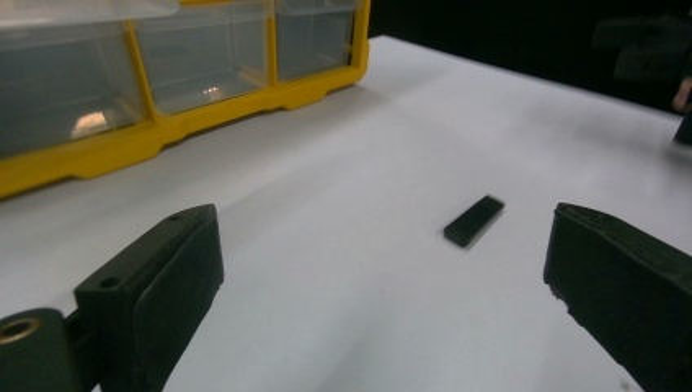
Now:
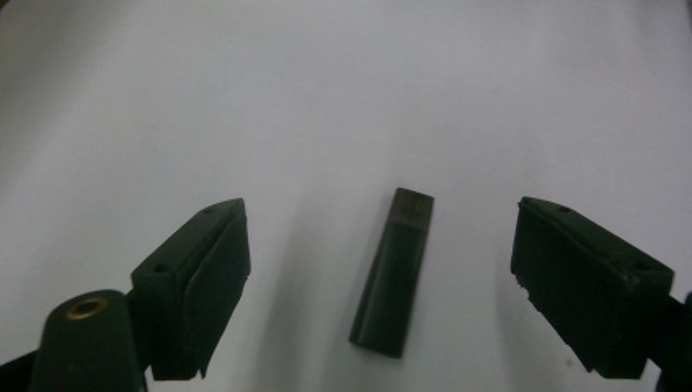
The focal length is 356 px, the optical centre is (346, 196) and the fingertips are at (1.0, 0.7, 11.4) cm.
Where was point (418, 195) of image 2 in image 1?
[494, 201]
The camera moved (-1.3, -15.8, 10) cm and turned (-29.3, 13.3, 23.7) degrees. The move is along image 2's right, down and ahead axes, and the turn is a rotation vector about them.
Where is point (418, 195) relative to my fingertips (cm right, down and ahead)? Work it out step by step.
In image 1: (494, 201)
Lens distortion: small
Without the rotation = (494, 201) rotated by (29.3, -13.3, -23.7) degrees = (370, -39)
Parallax in y = -39 - 195 = -234 px
Pixels from centre = -39 - 196 = -235 px
Depth = (focal length * move down - pixels from centre * move ahead) / parallax = (356 * (-15.8) - (-235) * 10) / (-234) = (-5624.8 - (-2350)) / (-234) = -3274.8 / (-234) = 14.0 cm
Right of the camera = (x - centre x) * depth / focal length = (418 - 346) * 14.0 / 356 = 2.8 cm
Down from the camera = (y - centre y) * depth / focal length = (195 - 196) * 14.0 / 356 = 0.0 cm
From the fingertips = (right, down, depth) - fingertips = (2.8, 0.0, 14.0) - (1.0, 0.7, 11.4) = (1.8, -0.7, 2.6) cm
Between the fingers? no
